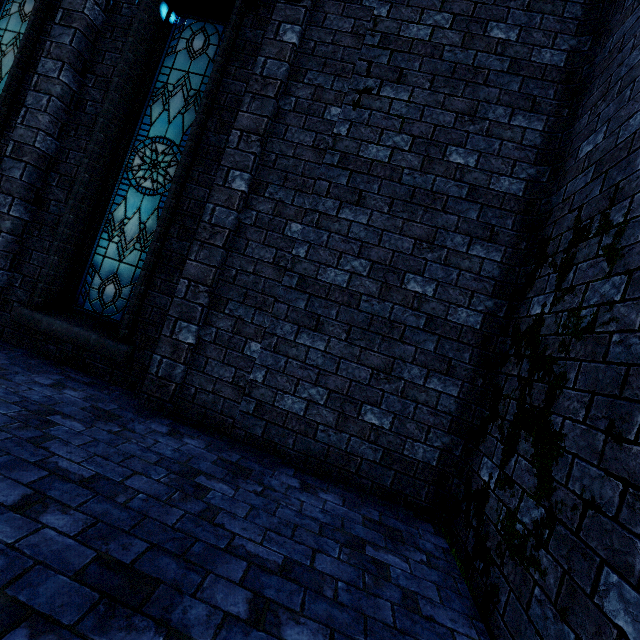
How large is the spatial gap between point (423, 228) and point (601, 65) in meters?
2.26

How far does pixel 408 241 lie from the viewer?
3.66 meters

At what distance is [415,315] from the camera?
3.59m

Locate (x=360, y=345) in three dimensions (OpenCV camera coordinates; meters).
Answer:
(0.46, 0.29, 3.64)

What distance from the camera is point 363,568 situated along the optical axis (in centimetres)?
230

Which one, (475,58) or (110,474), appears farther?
(475,58)

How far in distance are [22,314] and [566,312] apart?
6.07m

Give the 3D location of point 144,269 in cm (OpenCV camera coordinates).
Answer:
(-226, -65, 412)

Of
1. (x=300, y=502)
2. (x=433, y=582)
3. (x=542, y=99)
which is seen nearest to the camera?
(x=433, y=582)

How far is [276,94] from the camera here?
12.8ft

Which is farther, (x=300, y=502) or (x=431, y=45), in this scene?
(x=431, y=45)

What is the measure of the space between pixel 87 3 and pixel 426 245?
18.4 feet

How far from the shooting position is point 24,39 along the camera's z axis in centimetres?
461

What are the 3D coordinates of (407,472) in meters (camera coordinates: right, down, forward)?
(0.95, 1.66, 3.48)

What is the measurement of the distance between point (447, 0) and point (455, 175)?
7.10ft

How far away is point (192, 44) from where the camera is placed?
15.4 feet

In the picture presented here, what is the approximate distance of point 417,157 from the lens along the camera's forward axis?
3717 millimetres

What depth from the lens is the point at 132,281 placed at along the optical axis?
14.8 ft

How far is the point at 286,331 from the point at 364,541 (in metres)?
2.16

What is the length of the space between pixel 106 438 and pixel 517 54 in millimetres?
5909

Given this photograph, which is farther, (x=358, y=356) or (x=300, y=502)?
(x=358, y=356)

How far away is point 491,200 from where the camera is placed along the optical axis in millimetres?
3580

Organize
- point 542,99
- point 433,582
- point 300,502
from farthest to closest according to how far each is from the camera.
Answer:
point 542,99, point 300,502, point 433,582
